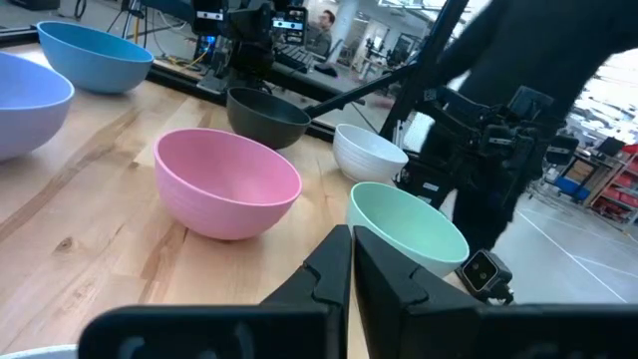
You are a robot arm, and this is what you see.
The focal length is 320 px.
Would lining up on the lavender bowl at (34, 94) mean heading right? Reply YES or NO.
NO
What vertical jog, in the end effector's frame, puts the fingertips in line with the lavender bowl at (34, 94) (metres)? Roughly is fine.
Shift 0.03 metres up.
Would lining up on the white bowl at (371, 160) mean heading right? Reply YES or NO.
YES
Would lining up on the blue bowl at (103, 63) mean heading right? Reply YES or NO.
NO
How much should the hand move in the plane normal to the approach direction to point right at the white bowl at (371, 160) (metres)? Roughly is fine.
Move 0.06 metres right and 0.08 metres down.
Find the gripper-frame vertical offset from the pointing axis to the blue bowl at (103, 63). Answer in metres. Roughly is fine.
It's 0.06 metres up in the gripper's frame.
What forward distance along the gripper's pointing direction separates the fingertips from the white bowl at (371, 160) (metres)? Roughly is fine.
Still 0.37 metres.
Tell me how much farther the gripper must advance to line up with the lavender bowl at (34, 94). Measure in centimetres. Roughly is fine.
Still 22 centimetres.
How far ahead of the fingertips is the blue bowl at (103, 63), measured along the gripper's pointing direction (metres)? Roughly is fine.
About 0.33 metres along the axis.
